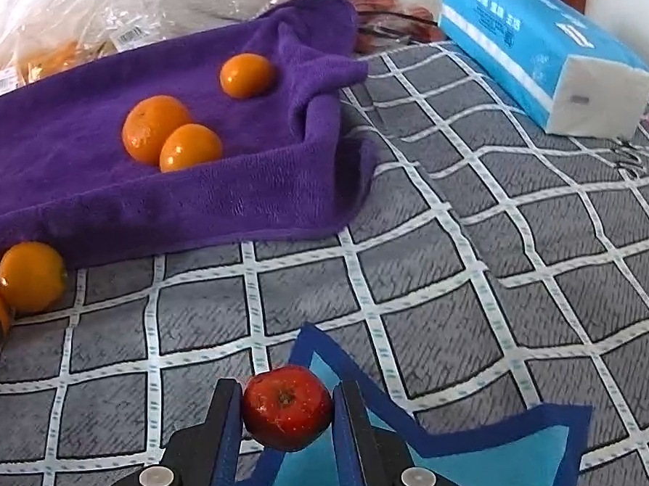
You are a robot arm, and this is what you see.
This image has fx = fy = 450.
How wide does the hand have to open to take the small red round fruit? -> Approx. 2.3 centimetres
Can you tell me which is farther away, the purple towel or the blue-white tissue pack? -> The purple towel
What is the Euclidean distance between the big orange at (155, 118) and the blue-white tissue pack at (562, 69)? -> Approx. 22.4 centimetres
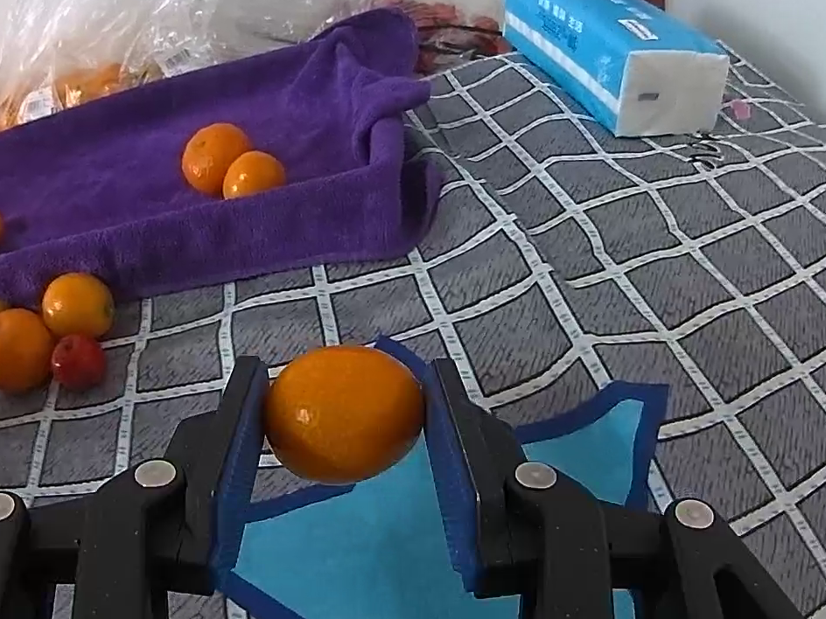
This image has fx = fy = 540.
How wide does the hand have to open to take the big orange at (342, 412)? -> Approx. 3.2 centimetres
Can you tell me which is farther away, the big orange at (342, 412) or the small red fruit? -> The small red fruit
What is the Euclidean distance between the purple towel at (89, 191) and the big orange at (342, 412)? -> Approx. 30.0 centimetres
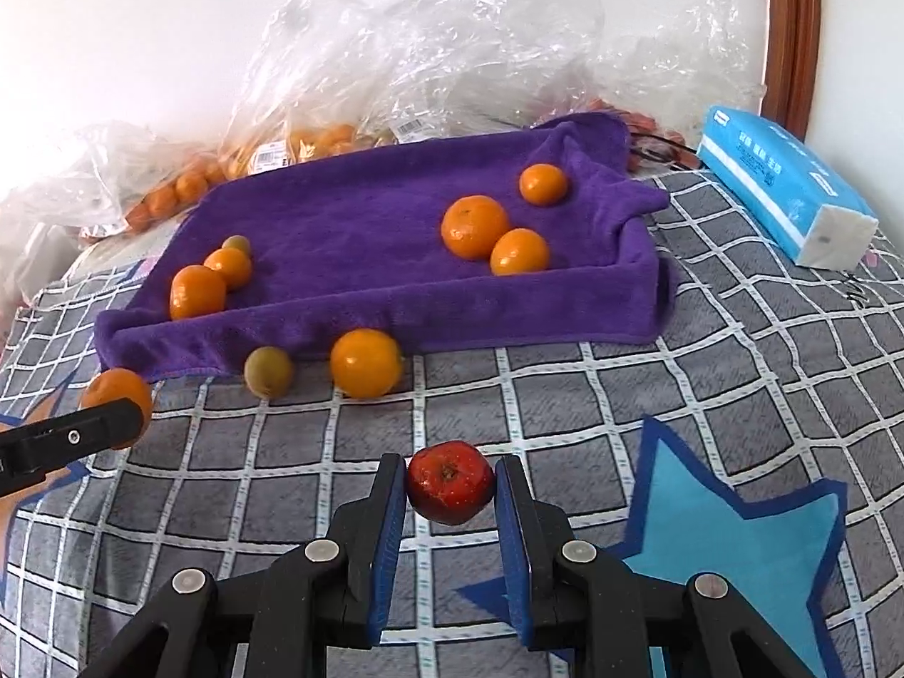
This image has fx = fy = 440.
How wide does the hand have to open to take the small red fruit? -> Approx. 2.3 centimetres
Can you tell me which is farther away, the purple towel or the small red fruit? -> The purple towel
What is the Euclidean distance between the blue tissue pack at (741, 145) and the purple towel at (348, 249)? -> Approx. 31.5 centimetres
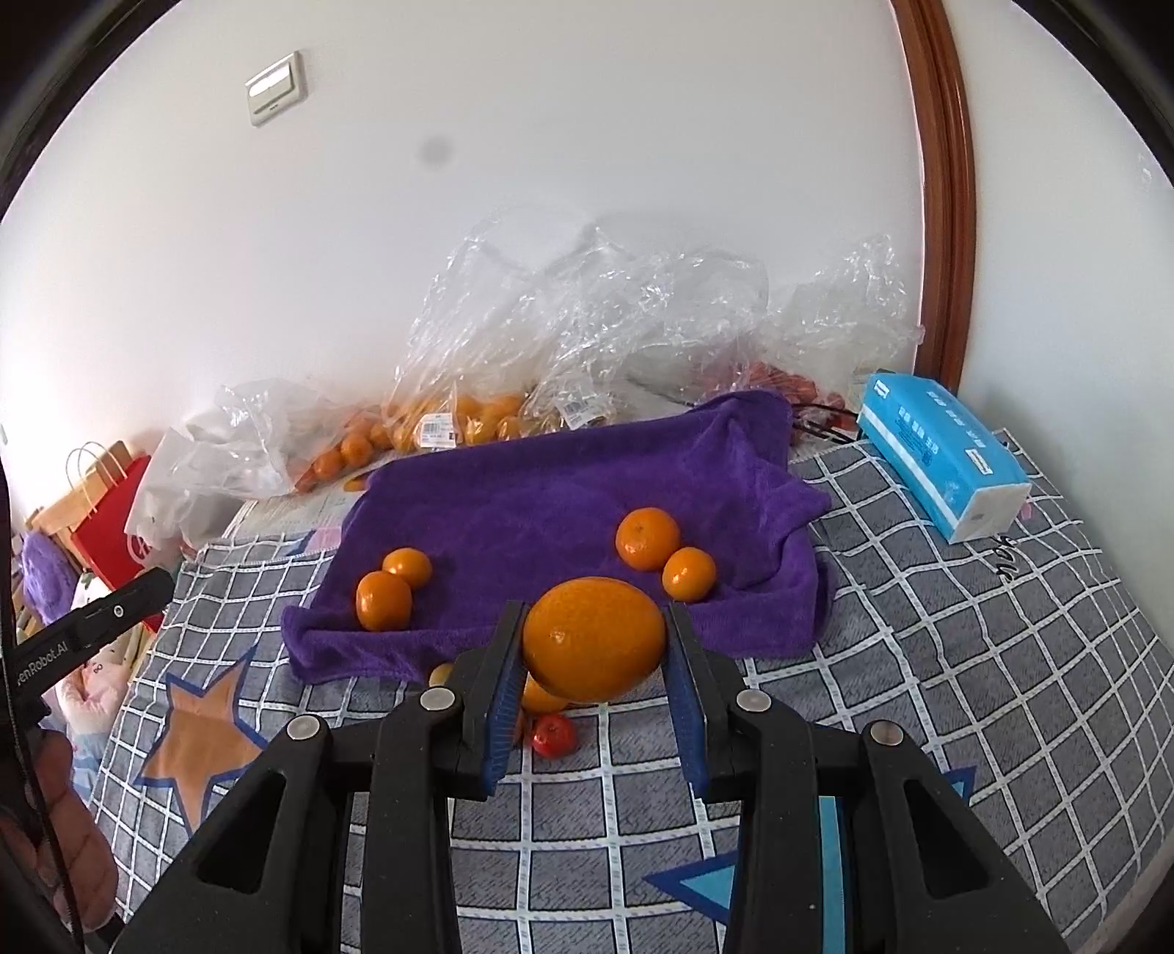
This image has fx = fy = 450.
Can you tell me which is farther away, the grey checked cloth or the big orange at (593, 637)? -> The grey checked cloth
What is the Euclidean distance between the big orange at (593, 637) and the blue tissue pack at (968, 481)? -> Approx. 28.9 centimetres
